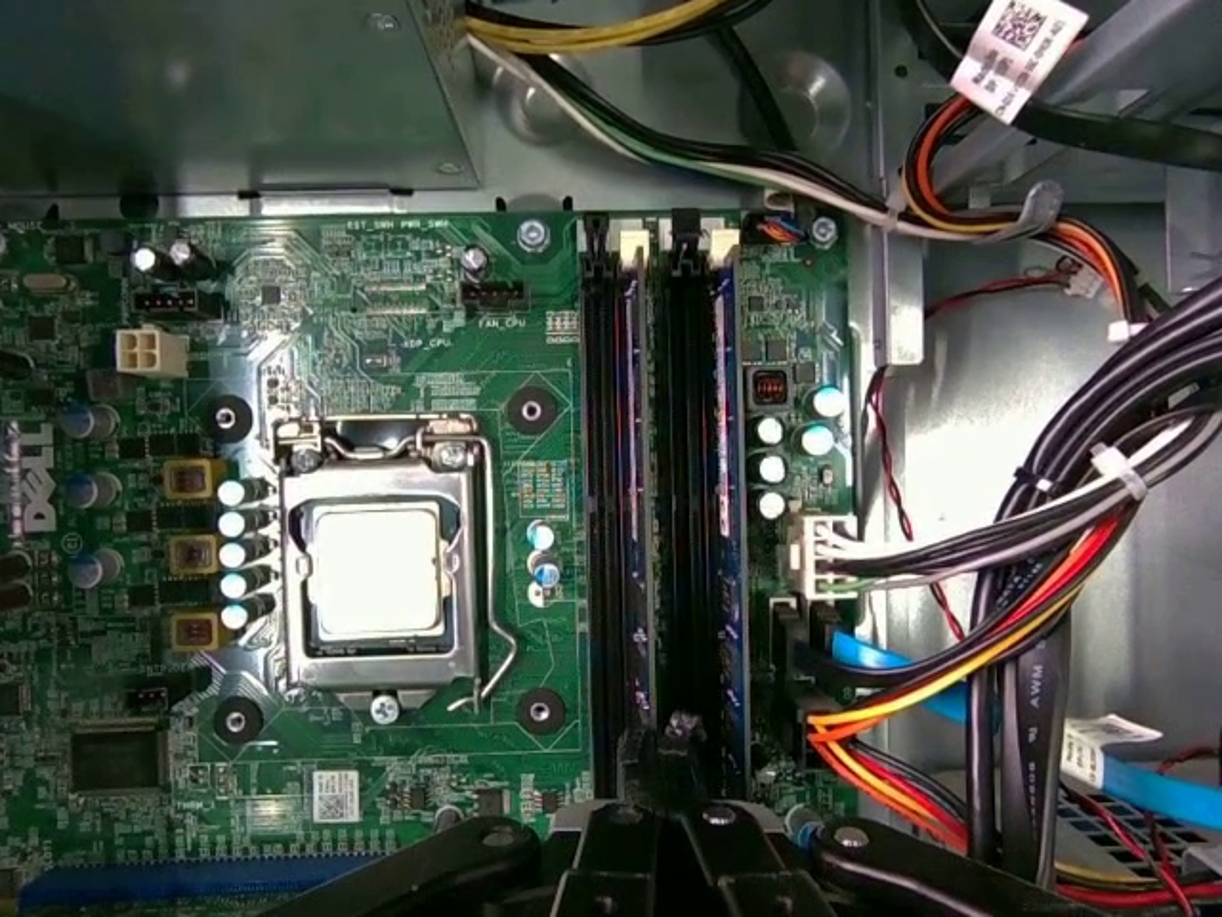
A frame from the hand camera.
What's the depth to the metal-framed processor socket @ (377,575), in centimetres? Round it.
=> about 18cm
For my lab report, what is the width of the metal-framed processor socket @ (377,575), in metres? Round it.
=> about 0.05m
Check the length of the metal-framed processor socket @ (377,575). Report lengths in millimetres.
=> about 67mm
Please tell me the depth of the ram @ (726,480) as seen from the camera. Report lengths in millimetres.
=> about 172mm
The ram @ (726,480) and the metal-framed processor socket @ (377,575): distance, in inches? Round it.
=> about 3in
